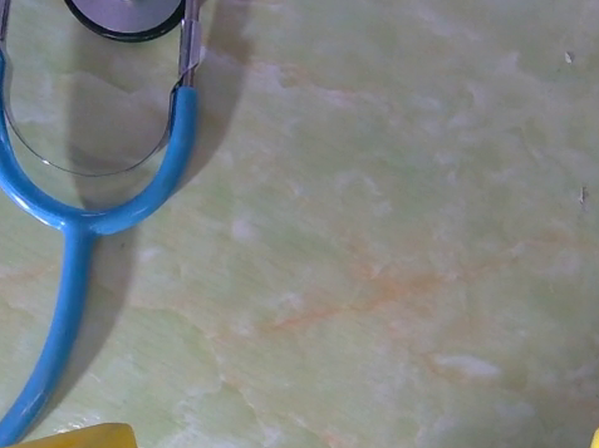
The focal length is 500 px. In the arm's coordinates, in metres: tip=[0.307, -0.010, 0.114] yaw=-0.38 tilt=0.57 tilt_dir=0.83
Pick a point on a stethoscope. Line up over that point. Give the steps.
Stethoscope: at (128, 3)
Going straight down, the gripper lands at: (307, 344)
Error right in the image ≈ -0.067 m
Error up in the image ≈ 0.124 m
Image right, in the arm's axes = (cos(yaw), sin(yaw)) = (cos(-0.38), sin(-0.38)) = (0.929, -0.371)
Image up, in the arm's axes = (-sin(yaw), cos(yaw)) = (0.371, 0.929)
Move = error right × image right + error up × image up = -0.067 × (0.929, -0.371) + 0.124 × (0.371, 0.929) = (-0.016, 0.140) m
Goal = tip + move = (0.307, -0.010) + (-0.016, 0.140) = (0.291, 0.130) m
Distance to move = √((-0.016)² + 0.140²) = 0.141 m
Lined up before moving (within 0.02 m)? 0.141 ≥ 0.02, so no
